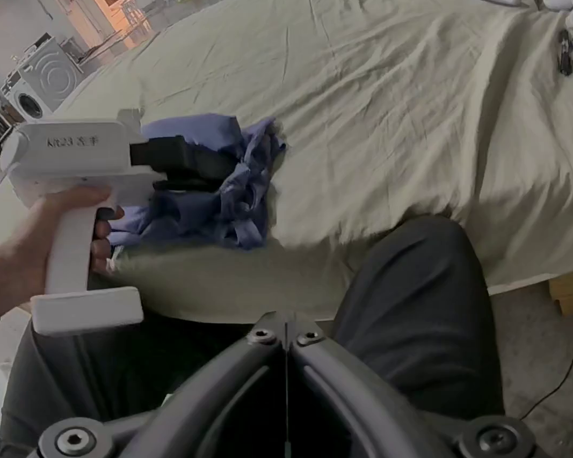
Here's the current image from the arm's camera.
Q1. camera to the spot at pixel (x=96, y=204) distance pls
A1. Around 258 mm.

Q2. Kindly provide the distance between the spot at pixel (x=467, y=174) and the spot at pixel (x=61, y=203).
A2. Around 364 mm.

Q3. So how far away from us is the spot at pixel (x=61, y=203) in this picture?
A3. Around 232 mm.

Q4. The spot at pixel (x=508, y=267) is how far from the camera?
A4. Around 260 mm.

Q5. Can you tell how far the spot at pixel (x=244, y=261) is from the camera?
A5. Around 295 mm.

